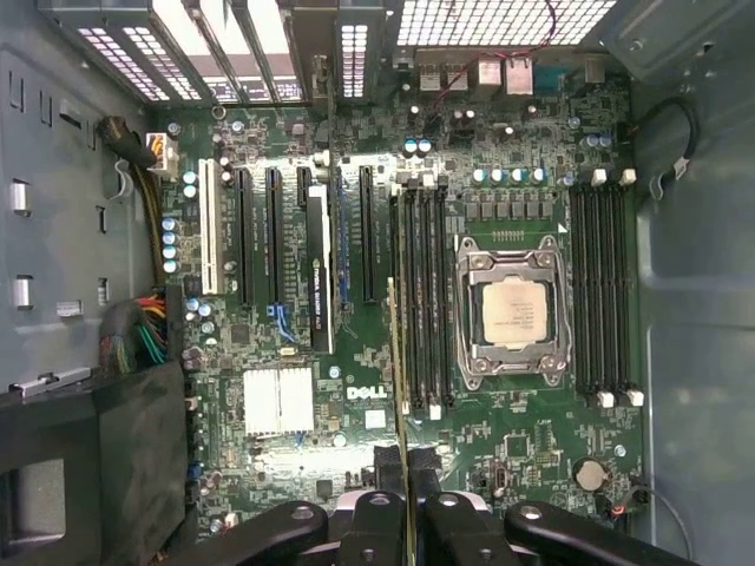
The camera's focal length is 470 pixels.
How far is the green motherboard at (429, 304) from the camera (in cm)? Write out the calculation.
True size ~ 26.1 cm
Opposite edges: (186, 318), (576, 296)
Size in the image = sqrt((576 - 186)**2 + (318 - 296)**2) = 391 px
Depth = focal length * true size / size in the image = 470 * 26.1 / 391 = 31.4 cm
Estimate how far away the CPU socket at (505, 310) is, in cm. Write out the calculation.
True size ~ 7.6 cm
Opposite edges: (456, 313), (565, 307)
Size in the image = sqrt((565 - 456)**2 + (313 - 307)**2) = 109 px
Depth = focal length * true size / size in the image = 470 * 7.6 / 109 = 32.8 cm
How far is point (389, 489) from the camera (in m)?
0.130
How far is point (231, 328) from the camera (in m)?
0.308
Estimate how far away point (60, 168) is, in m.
0.214
